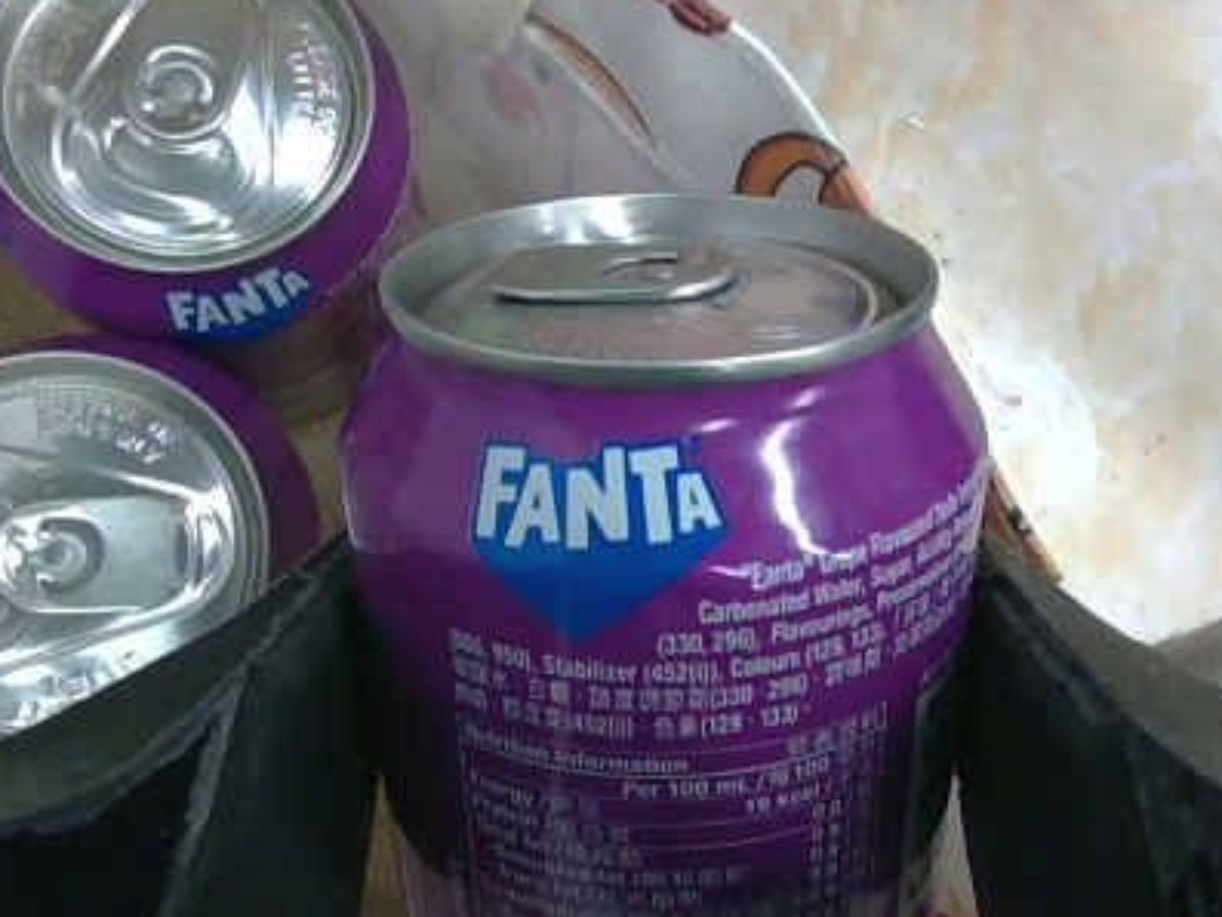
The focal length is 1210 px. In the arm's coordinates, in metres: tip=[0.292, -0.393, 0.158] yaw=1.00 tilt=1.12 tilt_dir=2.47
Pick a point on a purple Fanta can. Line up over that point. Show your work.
Purple Fanta can: at (669, 592)
Going straight down, the gripper lands at: (676, 562)
Error right in the image ≈ -0.010 m
Error up in the image ≈ -0.009 m
Image right, in the arm's axes = (cos(yaw), sin(yaw)) = (cos(1.00), sin(1.00)) = (0.540, 0.841)
Image up, in the arm's axes = (-sin(yaw), cos(yaw)) = (-0.841, 0.540)
Move = error right · image right + error up · image up = -0.010 · (0.540, 0.841) + (-0.009) · (-0.841, 0.540) = (0.002, -0.013) m
Target = tip + move = (0.292, -0.393) + (0.002, -0.013) = (0.294, -0.406) m
Length of the move = √(0.002² + (-0.013)²) = 0.013 m
Lined up before moving (within 0.02 m)? 0.013 < 0.02, so yes
